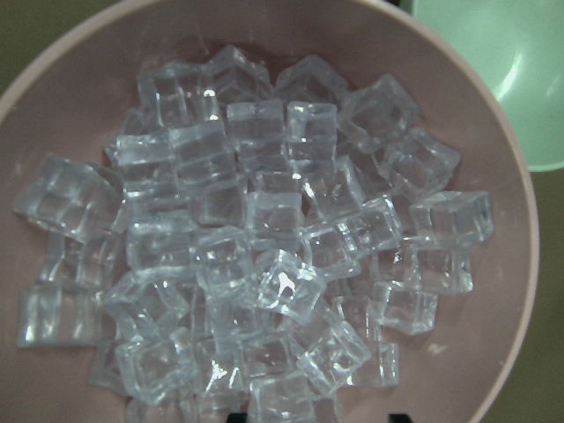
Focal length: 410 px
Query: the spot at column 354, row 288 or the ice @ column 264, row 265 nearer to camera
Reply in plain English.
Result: the ice @ column 264, row 265
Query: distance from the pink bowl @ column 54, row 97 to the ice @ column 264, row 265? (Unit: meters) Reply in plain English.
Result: Looks like 0.099 m.
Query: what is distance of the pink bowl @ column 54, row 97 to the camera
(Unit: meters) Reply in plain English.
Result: Maybe 0.125 m.
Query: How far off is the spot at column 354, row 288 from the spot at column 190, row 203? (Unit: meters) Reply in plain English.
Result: approx 0.095 m
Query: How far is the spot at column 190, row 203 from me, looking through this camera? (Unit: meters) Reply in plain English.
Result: Approximately 0.164 m.
